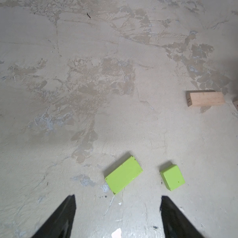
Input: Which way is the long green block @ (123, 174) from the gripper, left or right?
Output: right
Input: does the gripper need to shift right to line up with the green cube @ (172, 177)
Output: yes
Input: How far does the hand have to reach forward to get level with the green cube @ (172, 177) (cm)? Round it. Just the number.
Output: 10
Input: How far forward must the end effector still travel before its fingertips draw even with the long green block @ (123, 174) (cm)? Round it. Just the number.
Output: 10
